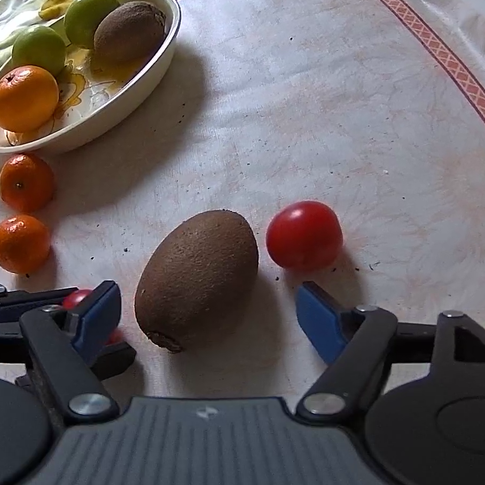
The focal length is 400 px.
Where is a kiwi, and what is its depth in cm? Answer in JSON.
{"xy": [198, 276], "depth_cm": 15.3}
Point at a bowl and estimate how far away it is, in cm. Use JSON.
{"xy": [103, 117], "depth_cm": 24.6}
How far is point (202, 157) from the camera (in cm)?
23.7
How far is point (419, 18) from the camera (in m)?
0.248
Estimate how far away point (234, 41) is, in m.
0.295
